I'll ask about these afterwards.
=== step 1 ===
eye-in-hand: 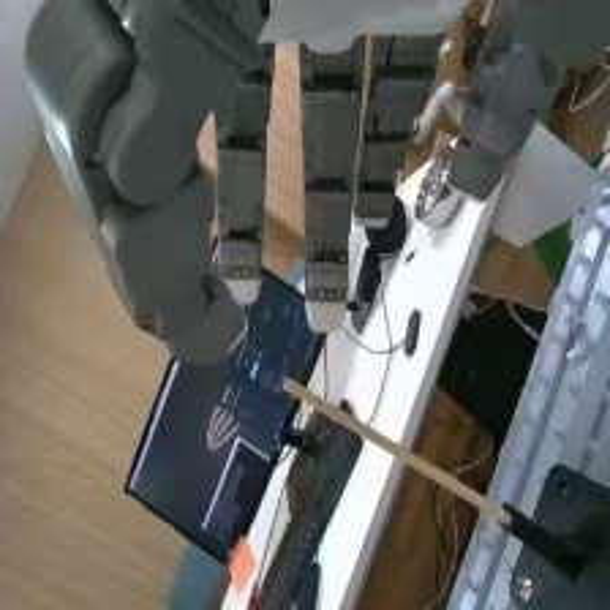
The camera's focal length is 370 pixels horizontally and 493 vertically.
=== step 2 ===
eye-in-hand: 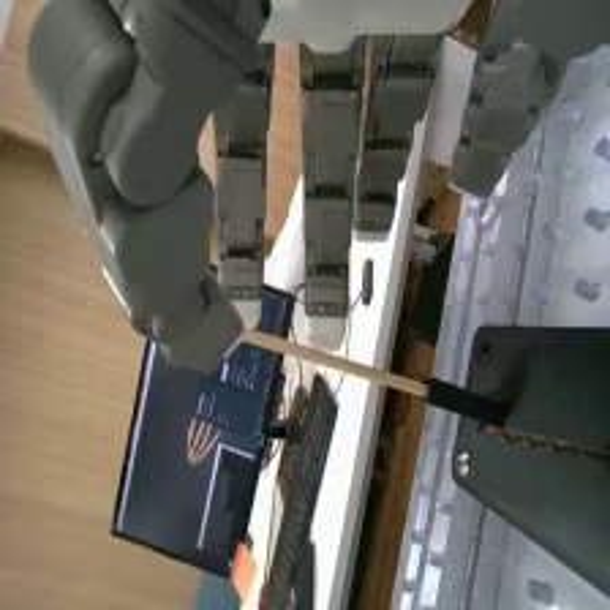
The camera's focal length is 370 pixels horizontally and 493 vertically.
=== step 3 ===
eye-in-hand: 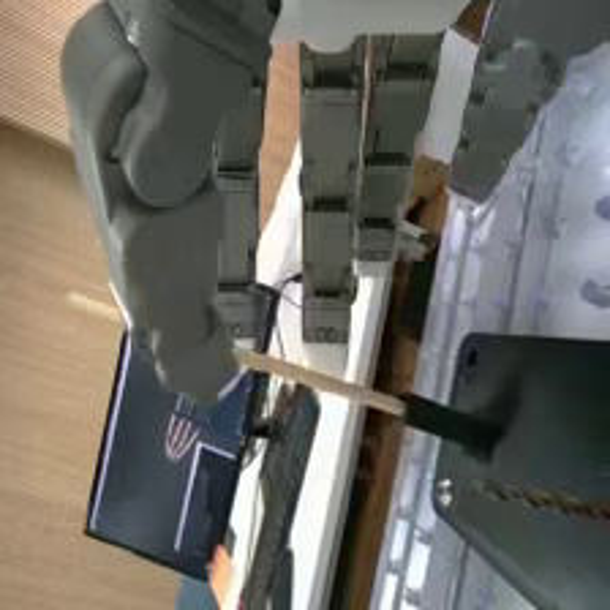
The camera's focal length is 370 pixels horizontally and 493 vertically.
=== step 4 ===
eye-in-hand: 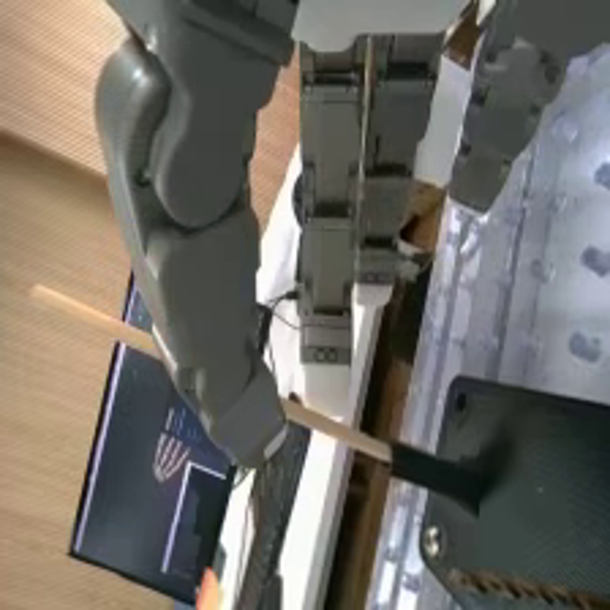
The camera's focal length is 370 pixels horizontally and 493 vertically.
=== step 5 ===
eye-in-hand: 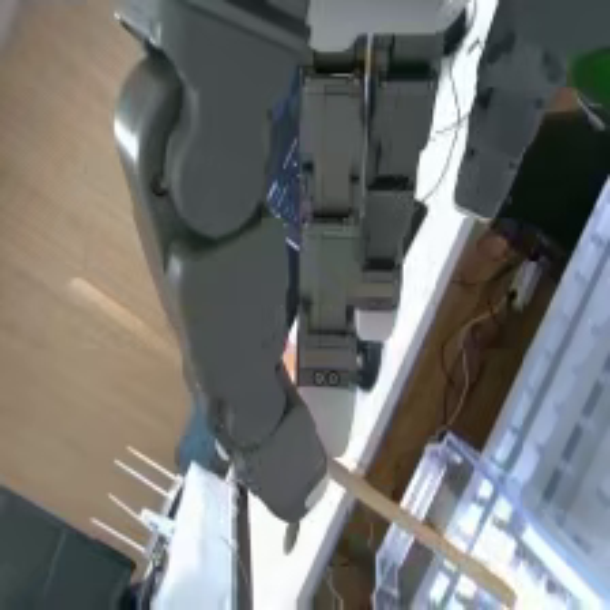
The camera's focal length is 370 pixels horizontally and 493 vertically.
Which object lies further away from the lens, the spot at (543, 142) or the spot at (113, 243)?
The spot at (113, 243)

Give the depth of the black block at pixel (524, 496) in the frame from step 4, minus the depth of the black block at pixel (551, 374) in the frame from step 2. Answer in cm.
-3.1 centimeters

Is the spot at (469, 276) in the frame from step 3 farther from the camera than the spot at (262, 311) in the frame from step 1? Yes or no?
No

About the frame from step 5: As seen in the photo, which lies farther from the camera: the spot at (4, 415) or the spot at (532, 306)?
The spot at (4, 415)

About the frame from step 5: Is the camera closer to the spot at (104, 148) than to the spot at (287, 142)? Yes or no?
No

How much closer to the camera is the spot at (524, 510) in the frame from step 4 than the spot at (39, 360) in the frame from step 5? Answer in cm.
245.6 centimeters

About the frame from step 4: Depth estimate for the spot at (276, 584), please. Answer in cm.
About 58.5 centimeters

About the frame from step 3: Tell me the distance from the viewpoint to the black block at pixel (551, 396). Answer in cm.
About 13.3 centimeters

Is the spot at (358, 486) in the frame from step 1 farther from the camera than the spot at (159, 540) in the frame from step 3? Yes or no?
No

